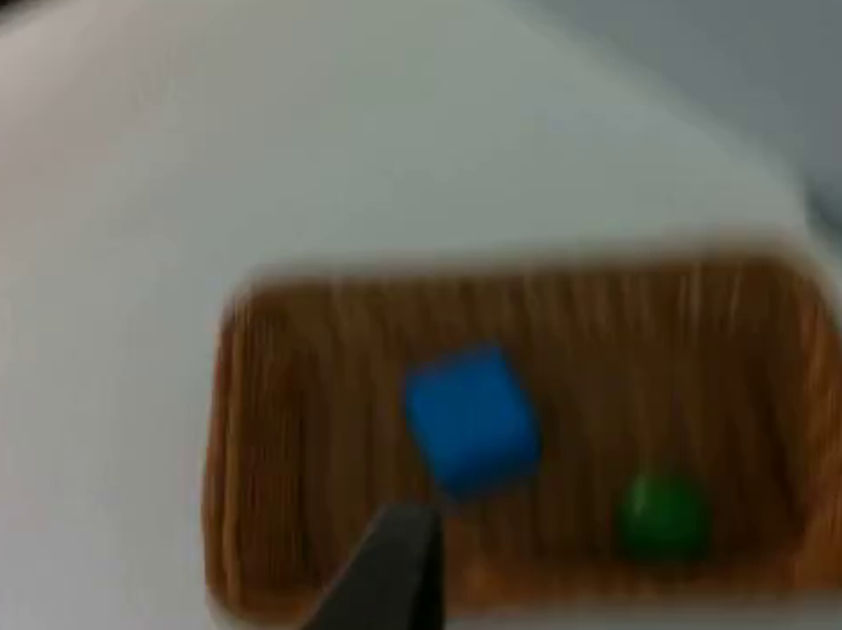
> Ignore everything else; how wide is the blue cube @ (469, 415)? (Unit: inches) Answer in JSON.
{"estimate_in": 2.1}
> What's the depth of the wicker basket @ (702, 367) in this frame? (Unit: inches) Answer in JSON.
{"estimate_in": 21.9}
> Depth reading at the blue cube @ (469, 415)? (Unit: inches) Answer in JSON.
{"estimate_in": 19.3}
